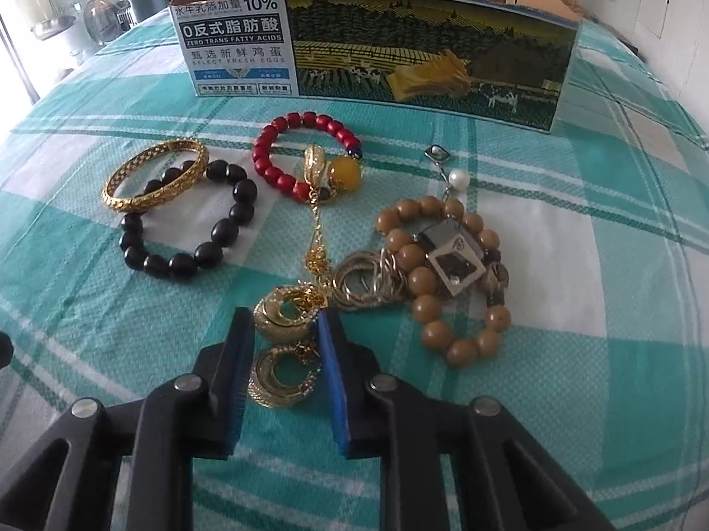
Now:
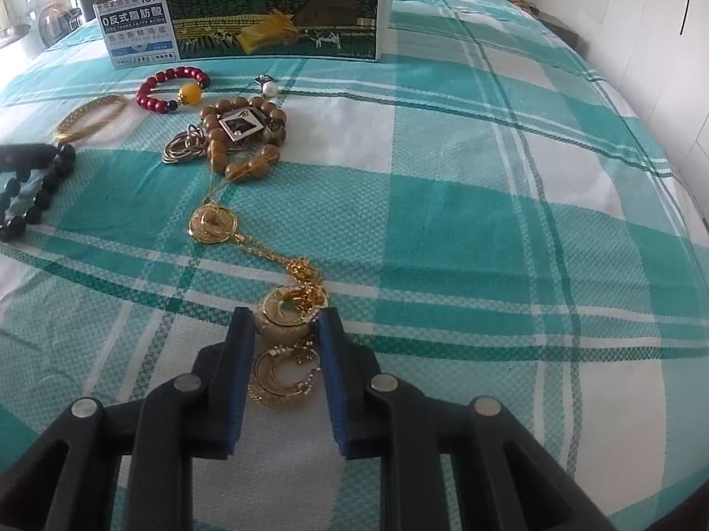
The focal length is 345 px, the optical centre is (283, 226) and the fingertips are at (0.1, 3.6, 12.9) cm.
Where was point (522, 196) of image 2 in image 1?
[689, 345]
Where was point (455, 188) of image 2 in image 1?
[652, 350]
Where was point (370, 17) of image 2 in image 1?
[557, 81]
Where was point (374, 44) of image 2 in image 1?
[553, 113]
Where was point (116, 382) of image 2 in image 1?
out of view
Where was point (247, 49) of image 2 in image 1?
[398, 95]
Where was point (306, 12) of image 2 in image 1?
[486, 61]
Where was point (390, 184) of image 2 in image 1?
[609, 355]
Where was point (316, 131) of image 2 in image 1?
[532, 267]
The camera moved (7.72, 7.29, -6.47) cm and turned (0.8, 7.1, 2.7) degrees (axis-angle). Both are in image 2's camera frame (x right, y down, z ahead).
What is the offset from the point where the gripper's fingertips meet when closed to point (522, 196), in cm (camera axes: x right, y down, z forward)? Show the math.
Match in image 1: (689, 345)
Lens distortion: too large to triangulate
Depth by eye: about 16.1 cm
Right of the camera: about 13.5 cm
Down from the camera: about -1.7 cm
From the fingertips = (right, down, depth) - fingertips = (13.5, -1.7, 16.1) - (0.1, 3.6, 12.9) = (13.4, -5.3, 3.2) cm
Between the fingers? no
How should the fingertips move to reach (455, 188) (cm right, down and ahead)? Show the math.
Match in image 1: (652, 350)
Lens distortion: too large to triangulate
Depth by eye: about 16.8 cm
Right of the camera: about 9.2 cm
Down from the camera: about -2.0 cm
From the fingertips = (right, down, depth) - fingertips = (9.2, -2.0, 16.8) - (0.1, 3.6, 12.9) = (9.1, -5.6, 3.9) cm
Between the fingers? no
